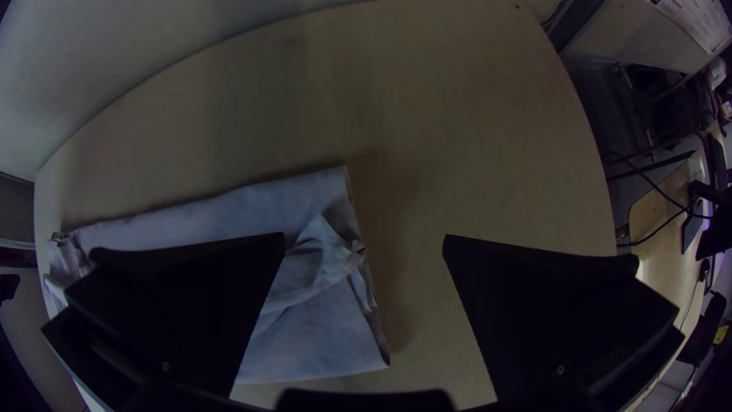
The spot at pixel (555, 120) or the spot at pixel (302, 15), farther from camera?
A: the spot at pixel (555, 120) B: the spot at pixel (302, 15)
B
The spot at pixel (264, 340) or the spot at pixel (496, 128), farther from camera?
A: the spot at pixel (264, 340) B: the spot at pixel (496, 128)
B
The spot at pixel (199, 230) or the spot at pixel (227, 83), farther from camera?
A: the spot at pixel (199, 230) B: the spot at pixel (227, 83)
B
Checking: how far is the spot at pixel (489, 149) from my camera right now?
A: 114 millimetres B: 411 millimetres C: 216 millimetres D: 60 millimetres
C
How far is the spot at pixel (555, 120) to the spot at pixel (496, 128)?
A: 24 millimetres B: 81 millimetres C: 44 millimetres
B
